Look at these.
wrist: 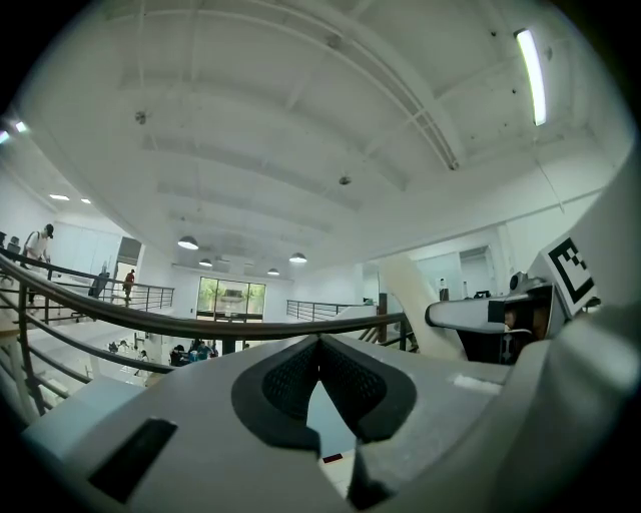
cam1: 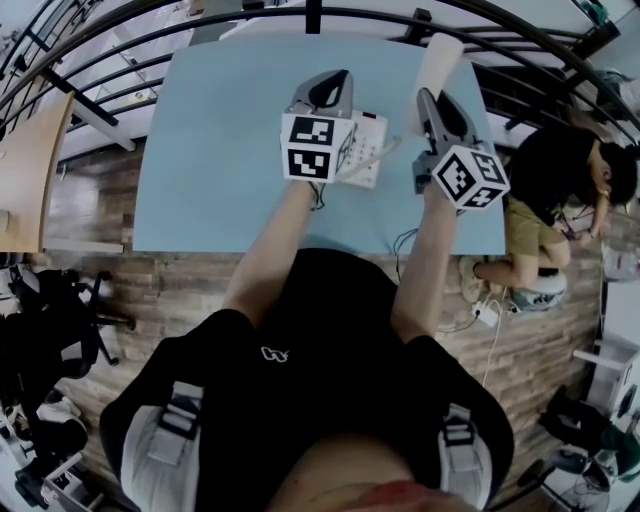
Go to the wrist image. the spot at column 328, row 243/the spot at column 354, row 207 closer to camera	spot at column 354, row 207
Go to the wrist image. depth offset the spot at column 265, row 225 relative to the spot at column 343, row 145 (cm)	277
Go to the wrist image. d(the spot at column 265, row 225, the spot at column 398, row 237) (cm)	417
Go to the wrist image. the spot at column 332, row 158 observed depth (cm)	277
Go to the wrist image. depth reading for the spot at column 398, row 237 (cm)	325
